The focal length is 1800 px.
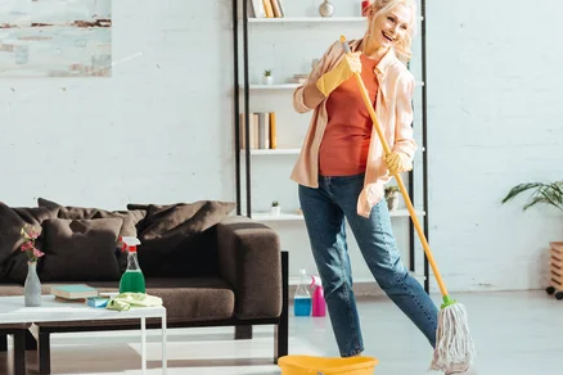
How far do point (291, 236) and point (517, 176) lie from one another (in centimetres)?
148

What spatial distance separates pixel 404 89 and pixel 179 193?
439 cm

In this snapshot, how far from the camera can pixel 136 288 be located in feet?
21.6

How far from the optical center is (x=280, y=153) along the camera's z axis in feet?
35.3

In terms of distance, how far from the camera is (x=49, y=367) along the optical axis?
24.7ft

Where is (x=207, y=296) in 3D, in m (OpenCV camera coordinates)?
(-0.31, 0.46, 7.51)

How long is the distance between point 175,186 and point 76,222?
2.66 metres

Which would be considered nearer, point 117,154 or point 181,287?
point 181,287

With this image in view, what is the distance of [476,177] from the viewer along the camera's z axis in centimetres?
1128

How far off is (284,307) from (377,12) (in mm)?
1703

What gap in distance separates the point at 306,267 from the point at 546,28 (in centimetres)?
212

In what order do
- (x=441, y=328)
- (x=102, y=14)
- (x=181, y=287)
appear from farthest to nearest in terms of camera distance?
(x=102, y=14), (x=181, y=287), (x=441, y=328)

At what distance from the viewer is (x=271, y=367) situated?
7.68m

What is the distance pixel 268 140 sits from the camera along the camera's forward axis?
10.7m

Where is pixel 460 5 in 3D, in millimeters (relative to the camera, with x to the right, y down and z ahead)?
(1112, -1128, 11156)

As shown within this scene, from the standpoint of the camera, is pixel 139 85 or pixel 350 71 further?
pixel 139 85

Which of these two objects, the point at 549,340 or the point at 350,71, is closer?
the point at 350,71

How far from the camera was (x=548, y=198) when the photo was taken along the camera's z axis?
1111 cm

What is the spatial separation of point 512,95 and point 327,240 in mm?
4766

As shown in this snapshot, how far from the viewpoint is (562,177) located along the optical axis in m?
11.3

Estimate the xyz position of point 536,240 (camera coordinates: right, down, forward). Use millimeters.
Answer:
(1613, 337, 11364)

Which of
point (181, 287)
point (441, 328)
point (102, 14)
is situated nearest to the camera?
point (441, 328)

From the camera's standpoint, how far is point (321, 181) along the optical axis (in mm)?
6656
